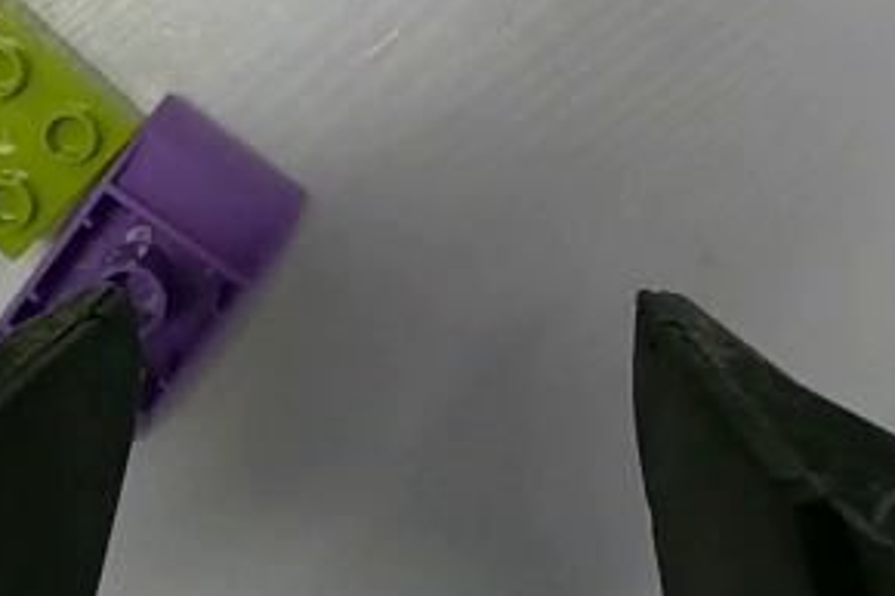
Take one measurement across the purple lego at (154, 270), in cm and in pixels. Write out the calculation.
True size ≈ 3.1 cm
Endpoints: (76, 210), (220, 321)
Size in the image = sqrt((220 - 76)^2 + (321 - 210)^2) = 182 px
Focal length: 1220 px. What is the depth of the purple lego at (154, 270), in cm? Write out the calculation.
Distance from the camera = focal length * true size / size in the image = 1220 * 3.1 / 182 = 20.8 cm
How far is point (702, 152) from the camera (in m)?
0.240
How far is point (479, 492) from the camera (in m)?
0.247
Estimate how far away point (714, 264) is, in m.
0.244
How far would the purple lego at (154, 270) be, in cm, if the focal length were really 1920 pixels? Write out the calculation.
Distance from the camera = focal length * true size / size in the image = 1920 * 3.1 / 182 = 32.7 cm
